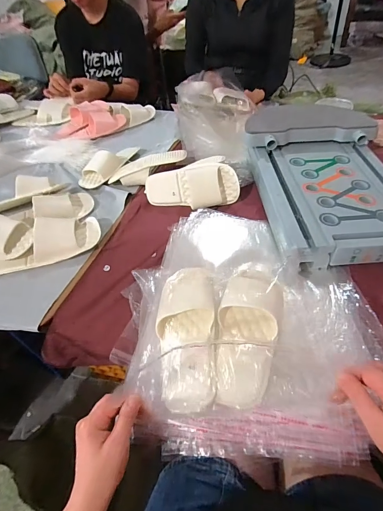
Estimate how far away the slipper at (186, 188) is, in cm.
74.3
